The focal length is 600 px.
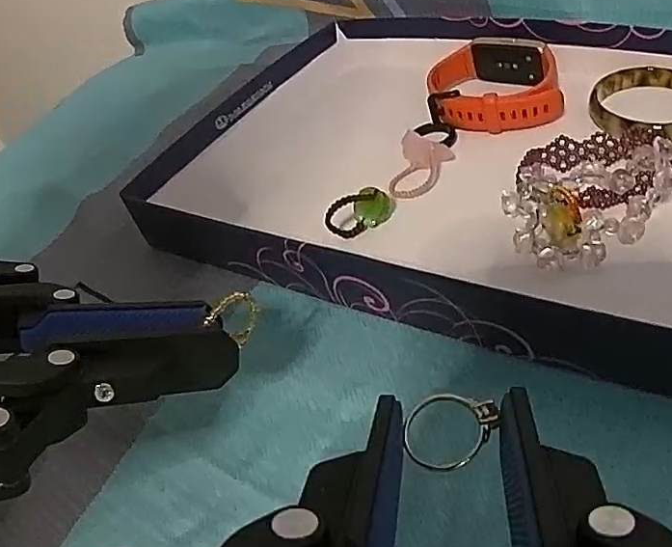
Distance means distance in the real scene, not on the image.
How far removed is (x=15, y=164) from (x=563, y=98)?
1.403 feet

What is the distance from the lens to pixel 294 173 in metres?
0.29

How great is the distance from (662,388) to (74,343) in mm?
157

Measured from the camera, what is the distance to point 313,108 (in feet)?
1.08

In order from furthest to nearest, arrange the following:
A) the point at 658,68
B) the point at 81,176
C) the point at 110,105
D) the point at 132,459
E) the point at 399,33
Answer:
1. the point at 110,105
2. the point at 81,176
3. the point at 399,33
4. the point at 658,68
5. the point at 132,459

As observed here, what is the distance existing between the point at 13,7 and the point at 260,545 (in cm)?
103.5

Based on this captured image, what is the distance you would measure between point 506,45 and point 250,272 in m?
0.17

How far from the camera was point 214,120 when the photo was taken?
0.995 feet

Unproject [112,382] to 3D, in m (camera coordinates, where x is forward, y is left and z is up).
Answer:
(0.136, 0.056, -0.026)

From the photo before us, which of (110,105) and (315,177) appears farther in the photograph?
(110,105)

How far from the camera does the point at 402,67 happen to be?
33.4cm

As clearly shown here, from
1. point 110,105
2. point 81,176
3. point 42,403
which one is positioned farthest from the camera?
point 110,105

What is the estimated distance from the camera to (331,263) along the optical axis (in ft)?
0.64

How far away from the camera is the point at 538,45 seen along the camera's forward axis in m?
0.27

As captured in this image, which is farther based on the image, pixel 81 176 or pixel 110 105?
pixel 110 105

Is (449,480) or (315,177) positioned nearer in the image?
(449,480)

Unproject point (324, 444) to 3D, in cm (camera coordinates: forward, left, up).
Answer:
(17.5, 0.5, -5.2)

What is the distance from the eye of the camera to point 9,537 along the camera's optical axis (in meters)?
0.18

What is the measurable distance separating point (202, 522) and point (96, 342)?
2.59 inches

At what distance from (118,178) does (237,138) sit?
0.320 feet

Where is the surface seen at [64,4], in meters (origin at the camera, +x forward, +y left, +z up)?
(0.713, 0.401, 0.369)

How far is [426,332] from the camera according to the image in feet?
0.63

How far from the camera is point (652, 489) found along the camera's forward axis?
0.423 ft
